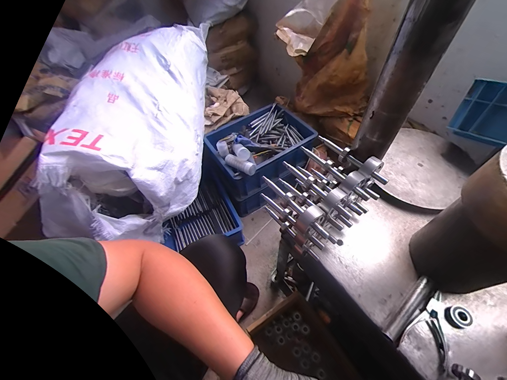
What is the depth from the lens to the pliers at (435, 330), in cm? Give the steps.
Edges: (435, 292), (445, 377)
True size parallel to the image plane: about 14.6 cm
Size in the image = sqrt((445 - 435)^2 + (377 - 292)^2) = 86 px
Focal length: about 220 px
Depth = focal length * true size / size in the image = 220 * 14.6 / 86 = 37.3 cm
